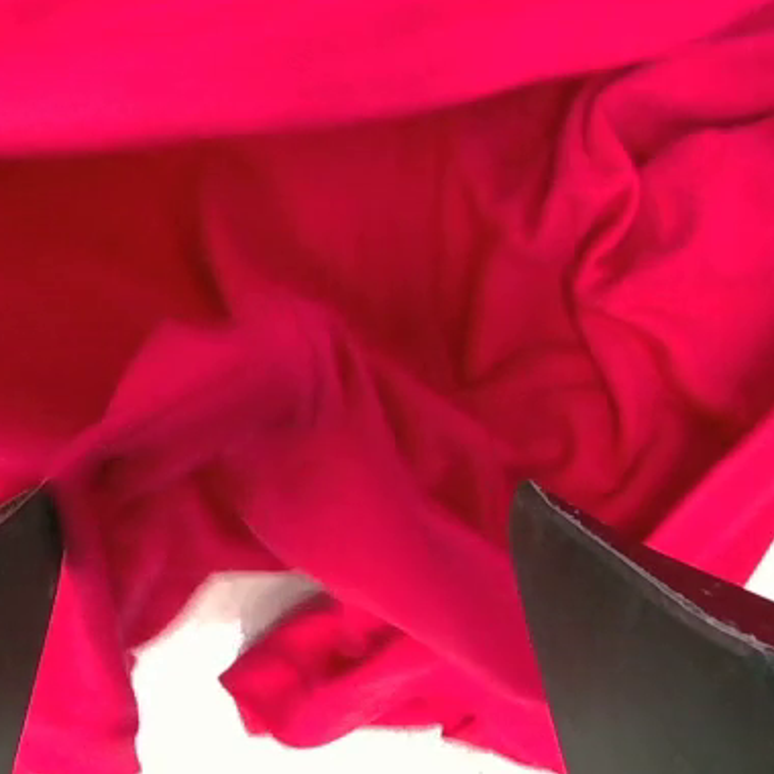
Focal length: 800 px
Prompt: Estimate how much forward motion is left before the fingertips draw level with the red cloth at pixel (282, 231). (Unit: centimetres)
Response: Approximately 9.6 centimetres.

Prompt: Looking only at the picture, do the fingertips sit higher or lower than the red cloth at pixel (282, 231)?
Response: Lower.

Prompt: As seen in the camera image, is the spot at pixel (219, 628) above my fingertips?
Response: No.

